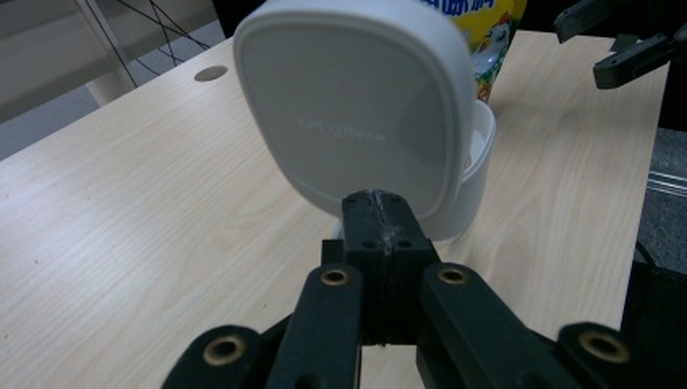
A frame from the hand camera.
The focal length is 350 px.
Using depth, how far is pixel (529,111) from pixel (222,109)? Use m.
0.342
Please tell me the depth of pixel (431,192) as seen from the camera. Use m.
0.134
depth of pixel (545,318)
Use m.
0.200
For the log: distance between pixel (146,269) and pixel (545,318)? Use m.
0.273
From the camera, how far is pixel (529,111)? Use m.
0.342
